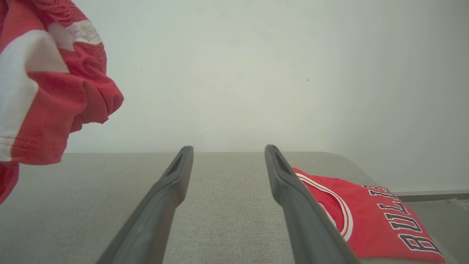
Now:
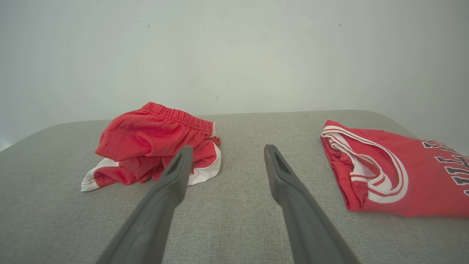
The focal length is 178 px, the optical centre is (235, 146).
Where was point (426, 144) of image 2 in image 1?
[372, 192]
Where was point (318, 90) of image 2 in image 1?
[292, 133]
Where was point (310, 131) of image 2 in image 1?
hidden
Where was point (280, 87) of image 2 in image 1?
[258, 129]
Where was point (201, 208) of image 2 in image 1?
[179, 250]
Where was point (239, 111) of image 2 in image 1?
[221, 148]
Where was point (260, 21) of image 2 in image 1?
[241, 75]
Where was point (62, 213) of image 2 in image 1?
[45, 253]
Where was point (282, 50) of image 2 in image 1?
[259, 99]
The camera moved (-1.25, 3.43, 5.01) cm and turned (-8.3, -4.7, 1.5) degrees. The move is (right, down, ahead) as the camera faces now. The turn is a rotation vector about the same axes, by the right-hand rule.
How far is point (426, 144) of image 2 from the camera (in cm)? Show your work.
In image 1: (372, 192)
Lens distortion: too large to triangulate
Depth ≈ 25.9 cm
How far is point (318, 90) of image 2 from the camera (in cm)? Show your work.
In image 1: (292, 133)
Lens distortion: small
With the camera's turn undone = (292, 133) rotated by (8.3, 4.7, -1.5) degrees = (309, 104)
Shift in y = 104 − 90 = 14 px
Pixels from centre = 104 − 146 = -42 px
Depth = (focal length × move down − pixels from centre × move ahead) / shift = (178 × 3.43 − (-42) × 5.01) / 14 = (610.54 − (-210.42)) / 14 = 820.96 / 14 = 58.6 cm
